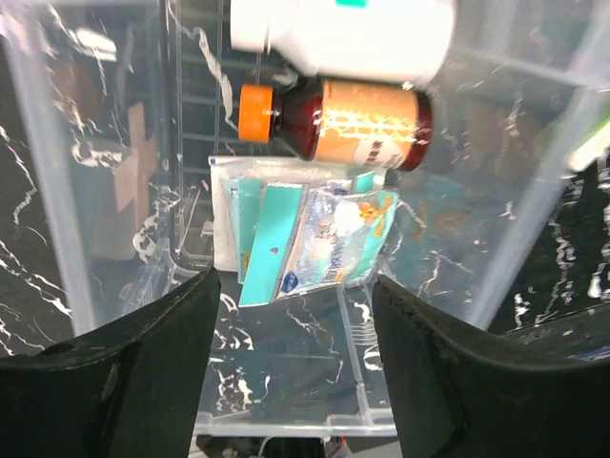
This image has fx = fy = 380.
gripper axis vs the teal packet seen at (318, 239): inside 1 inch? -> no
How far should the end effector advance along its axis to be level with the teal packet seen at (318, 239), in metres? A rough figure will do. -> About 0.05 metres, forward only.
